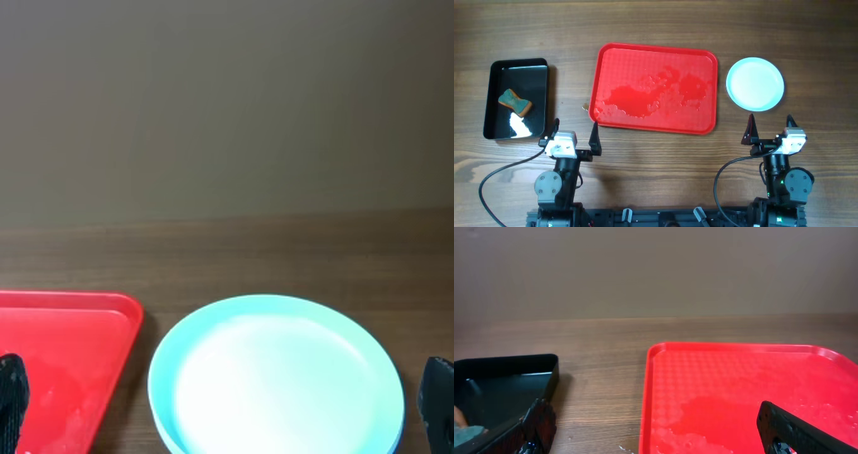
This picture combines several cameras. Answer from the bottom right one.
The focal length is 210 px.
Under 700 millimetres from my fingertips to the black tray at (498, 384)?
yes
